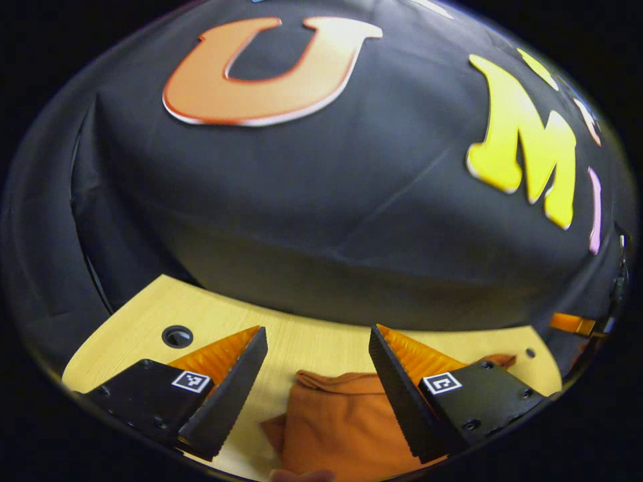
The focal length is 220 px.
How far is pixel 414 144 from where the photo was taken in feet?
0.757

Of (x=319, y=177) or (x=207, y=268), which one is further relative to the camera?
(x=207, y=268)

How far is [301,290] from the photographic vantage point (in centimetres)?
34.5

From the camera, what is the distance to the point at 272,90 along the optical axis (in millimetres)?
208

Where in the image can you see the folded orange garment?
[336, 422]

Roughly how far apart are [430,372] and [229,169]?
0.305 metres

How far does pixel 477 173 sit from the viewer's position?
23.3 cm

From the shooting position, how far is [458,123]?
0.695ft

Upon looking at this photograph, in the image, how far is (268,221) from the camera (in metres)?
0.281

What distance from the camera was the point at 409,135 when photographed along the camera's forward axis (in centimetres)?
22.7

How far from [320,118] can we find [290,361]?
385mm

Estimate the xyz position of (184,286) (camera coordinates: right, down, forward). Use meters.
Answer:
(-0.291, 0.107, 0.378)

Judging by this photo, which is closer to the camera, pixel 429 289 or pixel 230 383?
pixel 230 383

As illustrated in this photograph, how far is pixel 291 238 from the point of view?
0.290 m

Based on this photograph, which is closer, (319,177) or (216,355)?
(216,355)

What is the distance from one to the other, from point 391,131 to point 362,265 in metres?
0.213

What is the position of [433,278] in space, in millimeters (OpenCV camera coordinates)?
(177, 68, 302)

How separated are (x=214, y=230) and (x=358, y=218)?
8.39 inches
